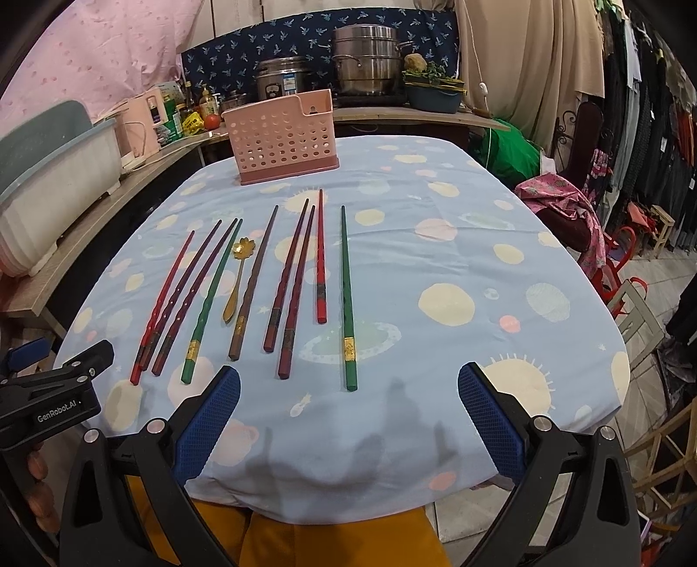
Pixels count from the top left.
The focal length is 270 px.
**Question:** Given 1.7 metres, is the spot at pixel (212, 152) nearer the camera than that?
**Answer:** yes

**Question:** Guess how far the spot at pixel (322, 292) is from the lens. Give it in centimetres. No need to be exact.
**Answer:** Roughly 23 centimetres.

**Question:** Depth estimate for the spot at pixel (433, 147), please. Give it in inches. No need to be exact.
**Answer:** It's 21 inches away.

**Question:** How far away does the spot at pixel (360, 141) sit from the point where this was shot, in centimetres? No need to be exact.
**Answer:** The camera is 56 centimetres from the spot at pixel (360, 141).

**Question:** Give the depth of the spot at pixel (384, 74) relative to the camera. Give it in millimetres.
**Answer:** The spot at pixel (384, 74) sits about 781 millimetres away.

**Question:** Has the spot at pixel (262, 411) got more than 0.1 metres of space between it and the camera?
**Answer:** yes

